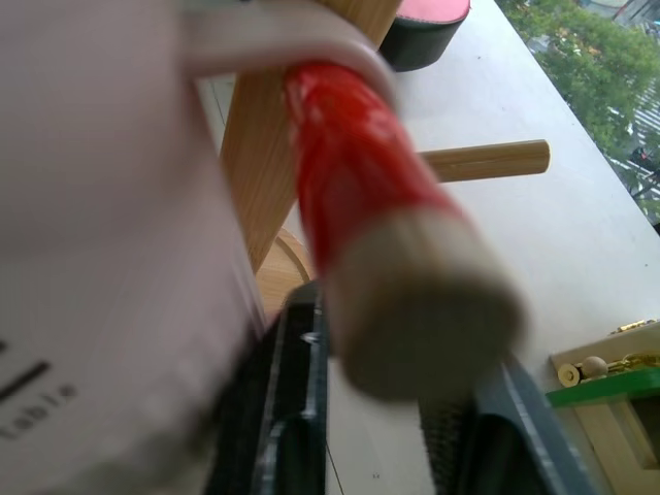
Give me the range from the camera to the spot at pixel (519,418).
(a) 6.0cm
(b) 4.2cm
(a)
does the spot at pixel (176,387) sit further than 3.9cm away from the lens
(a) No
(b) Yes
(b)
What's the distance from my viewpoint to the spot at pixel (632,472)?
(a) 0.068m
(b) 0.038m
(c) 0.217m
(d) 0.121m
(c)
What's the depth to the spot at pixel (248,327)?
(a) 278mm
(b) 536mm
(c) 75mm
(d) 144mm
(c)
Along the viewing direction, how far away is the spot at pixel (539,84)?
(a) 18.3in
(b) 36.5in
(a)
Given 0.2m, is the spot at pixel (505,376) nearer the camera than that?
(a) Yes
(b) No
(a)
